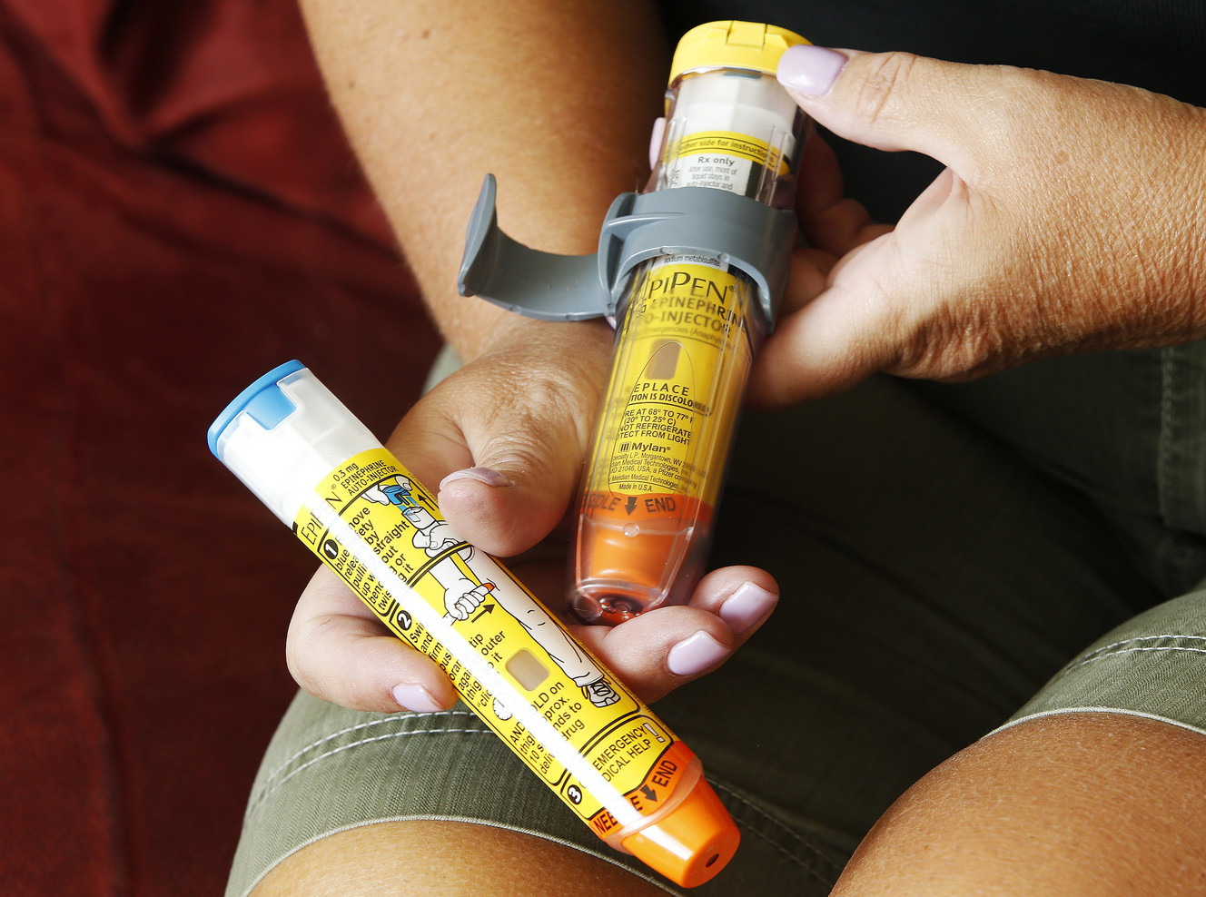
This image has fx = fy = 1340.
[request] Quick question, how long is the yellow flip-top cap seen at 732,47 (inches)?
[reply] 1.3
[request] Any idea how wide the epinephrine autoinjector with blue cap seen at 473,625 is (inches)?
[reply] 0.9
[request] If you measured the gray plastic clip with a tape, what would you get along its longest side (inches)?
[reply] 3.2
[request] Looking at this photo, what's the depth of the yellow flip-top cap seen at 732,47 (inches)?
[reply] 12.7
